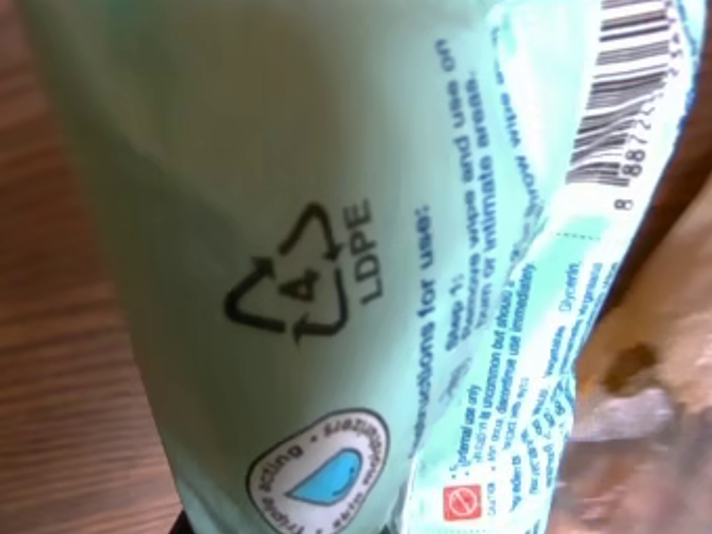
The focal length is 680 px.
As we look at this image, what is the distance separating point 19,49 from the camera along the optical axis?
0.633 feet

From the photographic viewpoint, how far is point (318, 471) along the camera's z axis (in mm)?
62

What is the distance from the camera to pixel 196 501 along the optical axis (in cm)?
6.5

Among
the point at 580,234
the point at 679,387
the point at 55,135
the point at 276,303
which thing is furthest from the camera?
the point at 679,387

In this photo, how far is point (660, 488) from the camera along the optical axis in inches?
10.90

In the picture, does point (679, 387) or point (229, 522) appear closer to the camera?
point (229, 522)

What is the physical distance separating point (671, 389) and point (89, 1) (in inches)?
10.27

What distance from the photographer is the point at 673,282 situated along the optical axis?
0.27 meters

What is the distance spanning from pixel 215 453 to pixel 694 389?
25.4cm

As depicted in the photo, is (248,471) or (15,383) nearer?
(248,471)

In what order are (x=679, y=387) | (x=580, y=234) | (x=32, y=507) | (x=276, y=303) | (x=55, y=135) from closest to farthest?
(x=276, y=303) < (x=580, y=234) < (x=55, y=135) < (x=32, y=507) < (x=679, y=387)

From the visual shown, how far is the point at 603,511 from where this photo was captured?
0.879ft

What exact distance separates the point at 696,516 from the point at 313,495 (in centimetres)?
27.2

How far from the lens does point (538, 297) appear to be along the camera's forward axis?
0.12 meters

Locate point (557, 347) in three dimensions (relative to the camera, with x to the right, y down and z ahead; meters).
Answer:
(0.035, 0.014, 0.126)

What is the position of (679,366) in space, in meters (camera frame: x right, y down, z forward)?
(0.117, 0.037, 0.267)

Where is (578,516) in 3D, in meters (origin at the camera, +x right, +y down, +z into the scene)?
(0.082, 0.094, 0.266)

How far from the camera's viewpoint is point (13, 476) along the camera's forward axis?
217mm

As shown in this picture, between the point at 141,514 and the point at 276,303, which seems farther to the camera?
the point at 141,514

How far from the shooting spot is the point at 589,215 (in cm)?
11.6

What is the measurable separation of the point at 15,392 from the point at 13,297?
0.106 feet

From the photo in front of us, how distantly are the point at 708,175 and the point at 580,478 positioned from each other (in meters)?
0.13

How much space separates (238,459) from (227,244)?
2.0 cm
